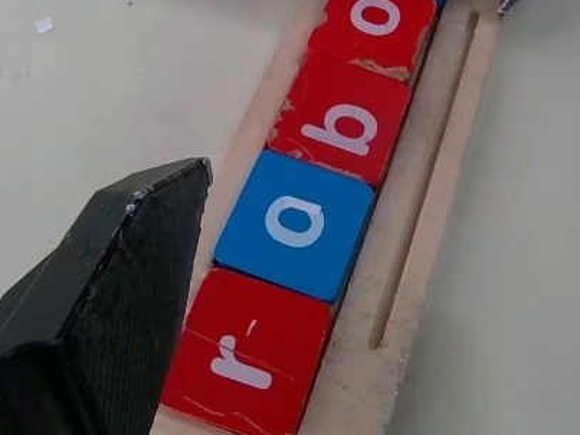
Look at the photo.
Should I advise someone starting from the thin groove at [393, 280] to search to the right in the image for the blue block at [298, 221]?

no

For a vector drawn from the blue block at [298, 221] to the thin groove at [393, 280] in image coordinates, does its horizontal component point right or left?

right

